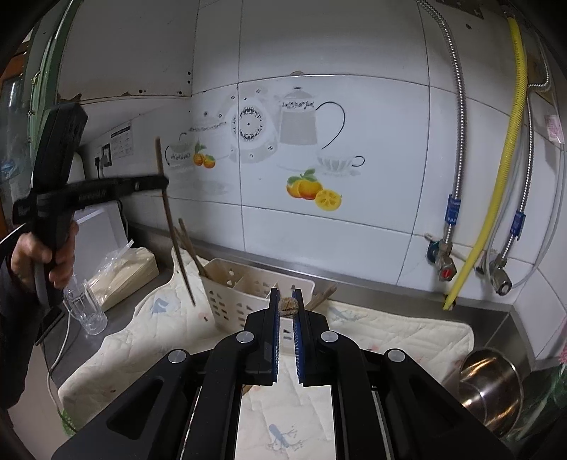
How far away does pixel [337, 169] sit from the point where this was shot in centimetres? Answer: Roughly 33.4 cm.
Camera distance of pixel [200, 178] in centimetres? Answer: Maybe 45.4 cm.
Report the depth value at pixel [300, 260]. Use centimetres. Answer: Approximately 44.1 cm.
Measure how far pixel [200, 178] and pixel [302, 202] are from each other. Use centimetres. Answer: About 24.2 cm.
